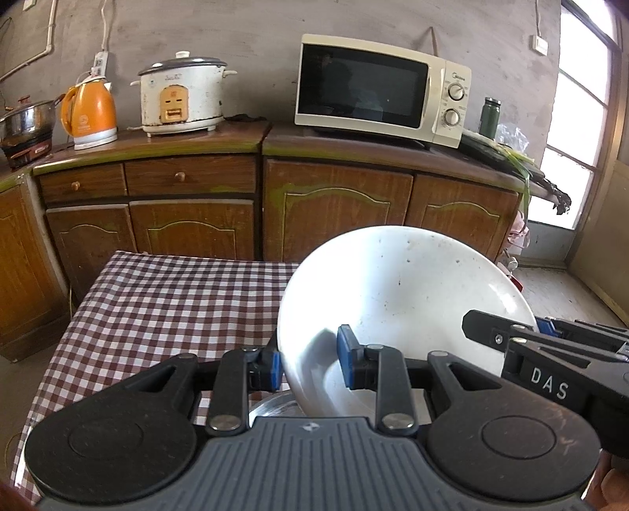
<question>What's the z-distance of the desk near (157, 307) from the camera?</question>
<answer>50.6 cm.</answer>
<question>which of the white bowl near (400, 299) and pixel (486, 225) does the camera see from farther away</question>
<answer>Pixel (486, 225).</answer>
<question>Need the camera-distance difference: pixel (436, 316) minus pixel (391, 370).</question>
<answer>9.5 cm.</answer>
<question>Quick one: depth of pixel (200, 62)?</question>
<answer>61.4 cm.</answer>
<question>depth of pixel (338, 93)</question>
<answer>63.6 cm.</answer>
<question>Find the distance between pixel (185, 79) and the camera.</question>
<answer>61.6 cm.</answer>
<question>What's the spatial distance between the desk near (157, 307) and the white bowl near (400, 299)?</question>
<answer>48.2 cm.</answer>
